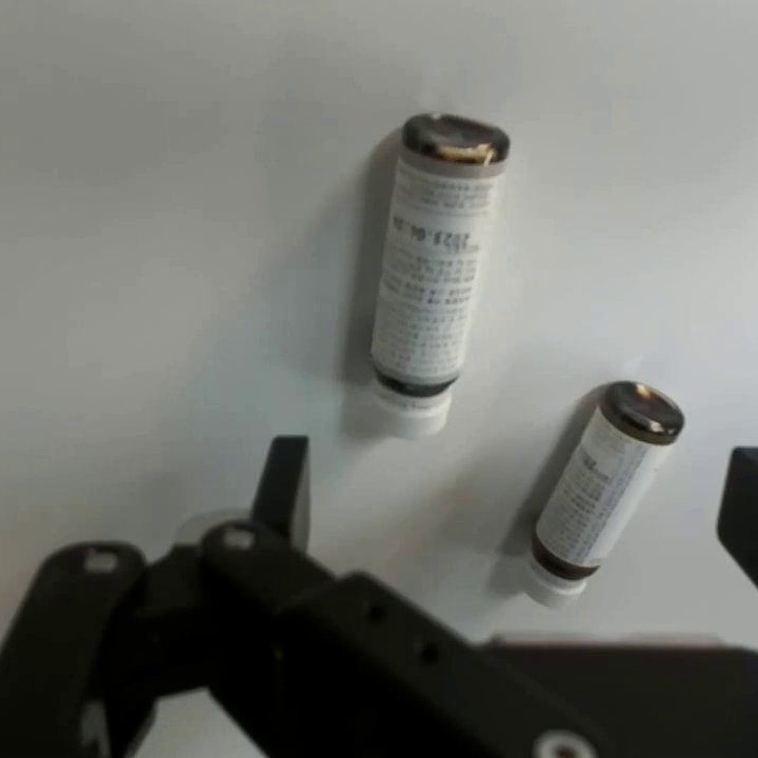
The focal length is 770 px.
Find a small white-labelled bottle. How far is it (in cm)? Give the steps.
Location: (636, 424)
Endpoints: (560, 477), (632, 514)
Size in the image = √((632 - 560)² + (514 - 477)²) = 81 px
Actual size ≈ 2.4 cm
Depth = focal length × actual size / size in the image = 770 × 2.4 / 81 = 22.8 cm
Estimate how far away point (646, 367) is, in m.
0.231
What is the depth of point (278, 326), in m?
0.201
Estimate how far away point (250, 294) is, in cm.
19.4
